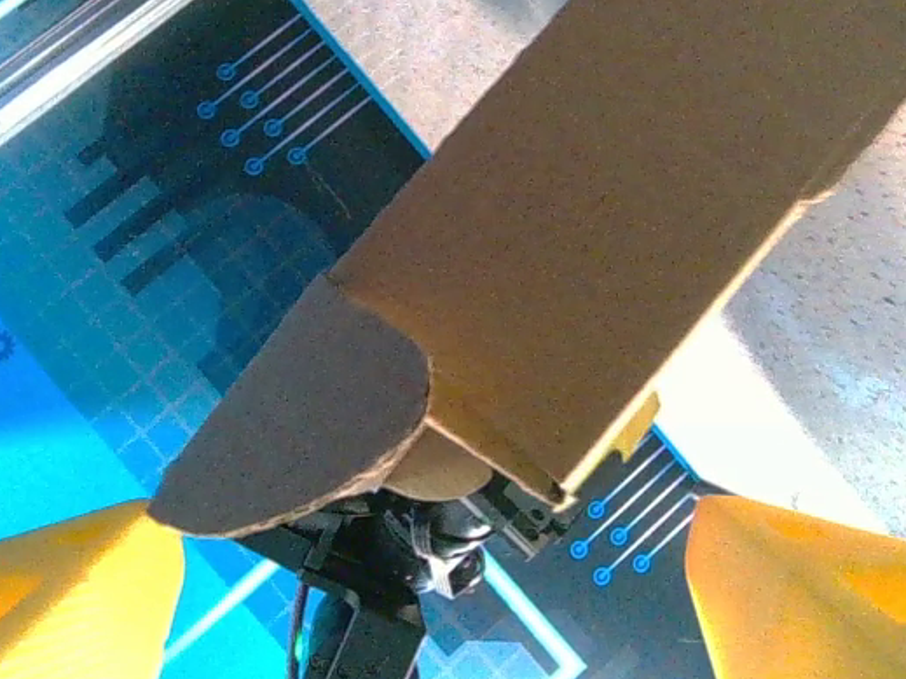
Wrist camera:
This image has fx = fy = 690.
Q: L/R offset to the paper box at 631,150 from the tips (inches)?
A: Right by 1.0 in.
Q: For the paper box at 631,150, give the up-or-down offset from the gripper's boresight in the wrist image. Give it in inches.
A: Up by 1.9 in.
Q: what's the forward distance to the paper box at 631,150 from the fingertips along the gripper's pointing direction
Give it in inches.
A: 0.7 in.
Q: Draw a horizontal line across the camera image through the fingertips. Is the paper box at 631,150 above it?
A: Yes.
